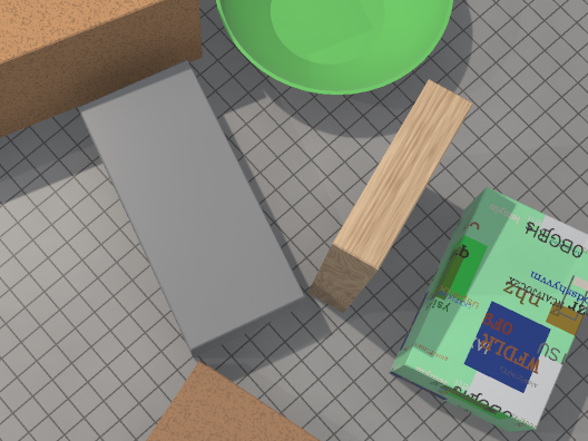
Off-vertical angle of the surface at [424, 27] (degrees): 42 deg
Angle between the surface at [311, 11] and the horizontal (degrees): 0 deg
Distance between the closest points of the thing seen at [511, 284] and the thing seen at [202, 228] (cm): 6.6 centimeters
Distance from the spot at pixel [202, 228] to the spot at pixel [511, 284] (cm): 17.9 centimeters
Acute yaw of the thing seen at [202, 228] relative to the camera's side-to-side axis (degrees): 64 deg
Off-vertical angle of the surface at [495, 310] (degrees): 90 deg
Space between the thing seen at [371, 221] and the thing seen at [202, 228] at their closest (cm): 0.9 centimeters
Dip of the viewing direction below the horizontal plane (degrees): 74 deg
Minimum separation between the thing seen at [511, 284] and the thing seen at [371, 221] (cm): 3.4 centimeters
